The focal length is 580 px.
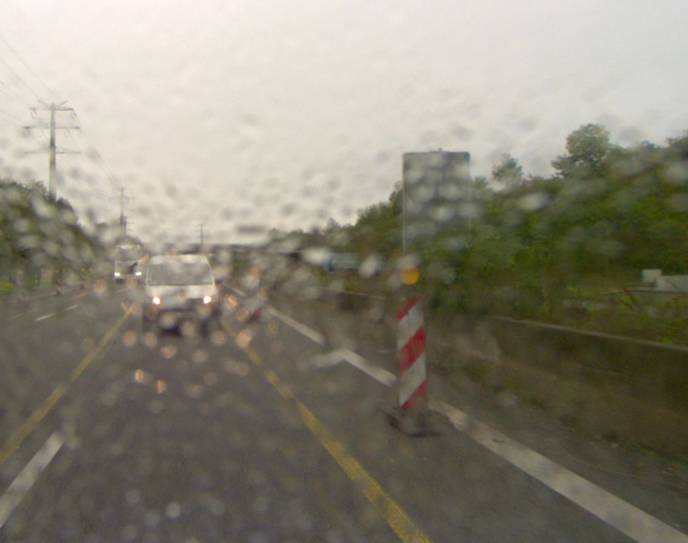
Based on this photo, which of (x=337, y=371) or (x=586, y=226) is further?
(x=586, y=226)

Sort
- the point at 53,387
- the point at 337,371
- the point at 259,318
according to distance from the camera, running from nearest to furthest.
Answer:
the point at 53,387 → the point at 337,371 → the point at 259,318

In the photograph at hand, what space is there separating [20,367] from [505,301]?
7271 millimetres

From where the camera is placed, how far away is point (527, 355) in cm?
699

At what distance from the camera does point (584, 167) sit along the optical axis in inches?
3370

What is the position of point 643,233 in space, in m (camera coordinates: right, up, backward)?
(26.96, 3.70, -67.23)

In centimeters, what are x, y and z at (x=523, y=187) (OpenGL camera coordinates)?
(2214, 1133, -8918)

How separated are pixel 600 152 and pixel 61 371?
279ft

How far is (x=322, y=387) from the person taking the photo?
7.87 metres

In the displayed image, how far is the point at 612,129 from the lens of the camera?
85.4 m

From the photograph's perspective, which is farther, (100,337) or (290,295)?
(290,295)

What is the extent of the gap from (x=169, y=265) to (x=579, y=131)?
82.0 meters

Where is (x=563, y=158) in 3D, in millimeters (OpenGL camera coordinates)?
(26591, 14886, -88457)

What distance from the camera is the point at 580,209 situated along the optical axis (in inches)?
2782

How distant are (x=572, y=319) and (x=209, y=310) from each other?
6741mm

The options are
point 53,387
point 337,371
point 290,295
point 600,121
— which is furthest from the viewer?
point 600,121

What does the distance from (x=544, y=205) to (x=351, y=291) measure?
68372 millimetres

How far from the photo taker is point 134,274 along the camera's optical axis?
49.4m

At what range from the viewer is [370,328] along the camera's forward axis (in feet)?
40.2

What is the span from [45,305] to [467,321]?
758 inches

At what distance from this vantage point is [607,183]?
79.3 meters

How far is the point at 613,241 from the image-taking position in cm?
6704

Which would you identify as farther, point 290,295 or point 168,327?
point 290,295
